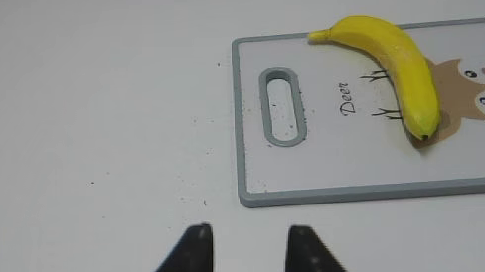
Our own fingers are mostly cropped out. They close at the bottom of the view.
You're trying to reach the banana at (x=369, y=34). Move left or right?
right

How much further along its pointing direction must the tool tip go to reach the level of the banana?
40.3 cm

